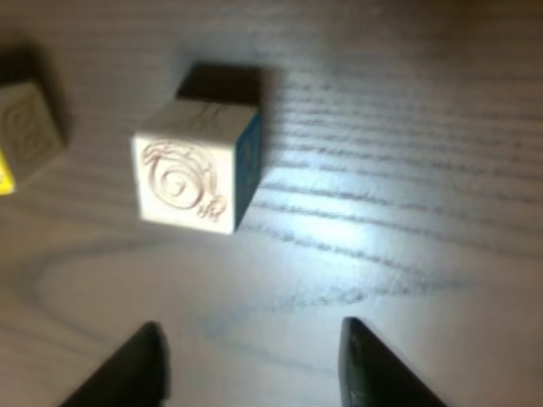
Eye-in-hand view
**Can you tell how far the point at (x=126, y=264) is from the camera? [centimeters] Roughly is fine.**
20 cm

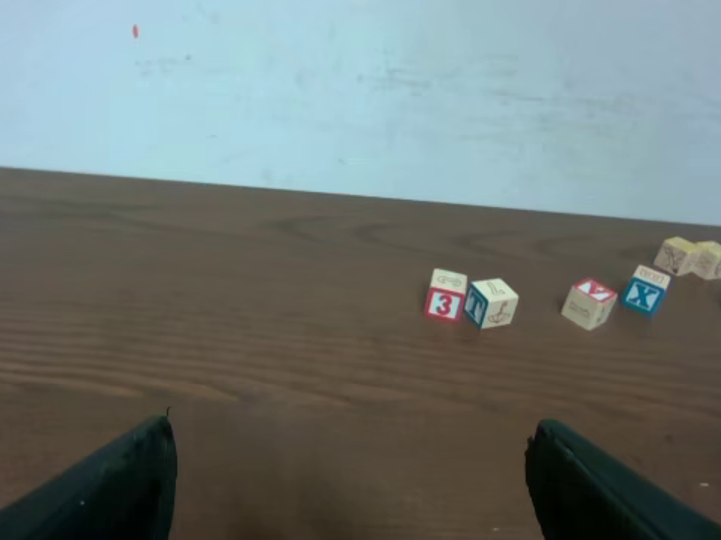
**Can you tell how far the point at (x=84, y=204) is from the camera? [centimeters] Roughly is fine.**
52 cm

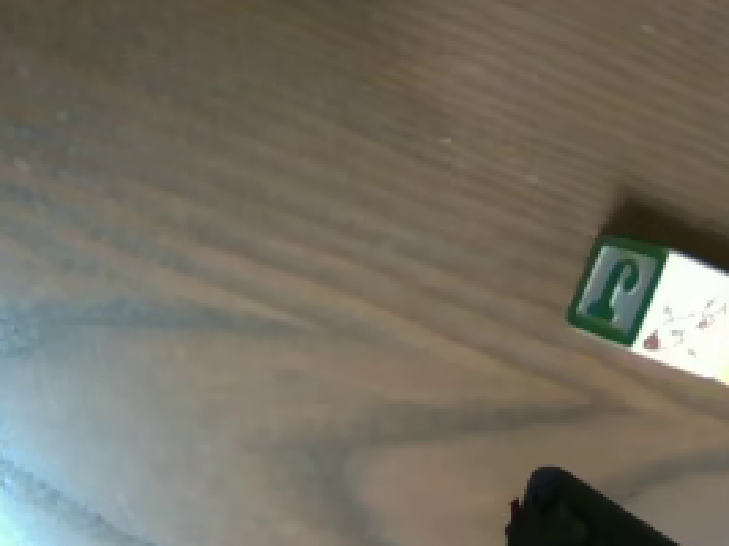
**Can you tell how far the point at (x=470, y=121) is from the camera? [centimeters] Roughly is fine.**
26 cm

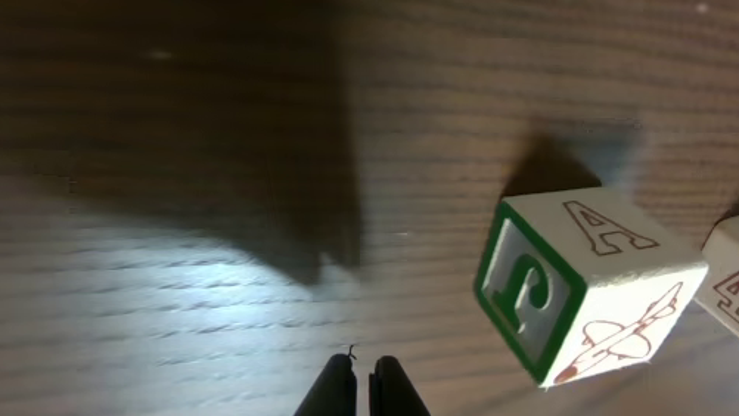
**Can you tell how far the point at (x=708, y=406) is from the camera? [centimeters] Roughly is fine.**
23 cm

